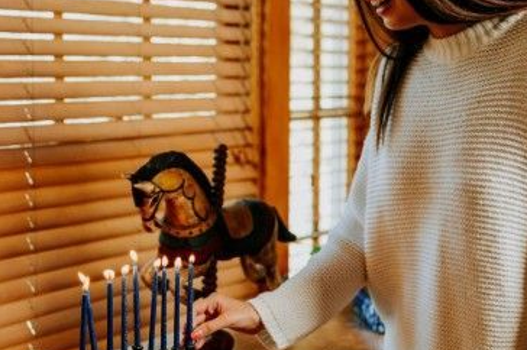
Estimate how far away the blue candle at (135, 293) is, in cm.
119.2
